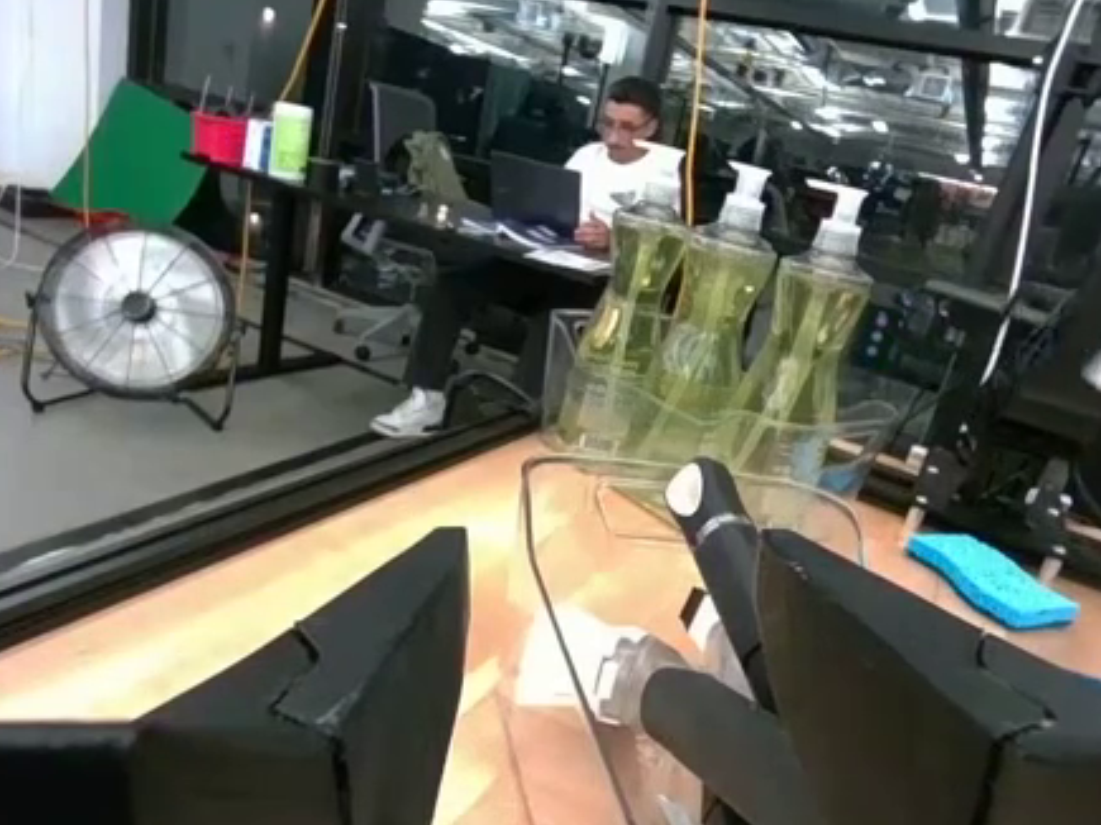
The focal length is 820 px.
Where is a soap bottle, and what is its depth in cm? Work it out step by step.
Position in the image: (694, 378)
Opposite edges: (668, 461), (758, 168)
Size in the image = √((758 − 668)² + (461 − 168)²) = 307 px
Real size ≈ 22.8 cm
Depth = focal length × real size ÷ size in the image = 820 × 22.8 ÷ 307 = 60.9 cm
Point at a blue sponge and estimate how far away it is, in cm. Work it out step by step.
Position in the image: (980, 573)
Opposite edges: (921, 534), (1053, 624)
Size in the image = √((1053 − 921)² + (624 − 534)²) = 160 px
Real size ≈ 11.1 cm
Depth = focal length × real size ÷ size in the image = 820 × 11.1 ÷ 160 = 56.9 cm
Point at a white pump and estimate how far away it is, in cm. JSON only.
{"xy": [841, 231], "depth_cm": 55.4}
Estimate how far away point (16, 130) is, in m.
4.248
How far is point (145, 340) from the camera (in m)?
2.450
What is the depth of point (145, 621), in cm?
37.5
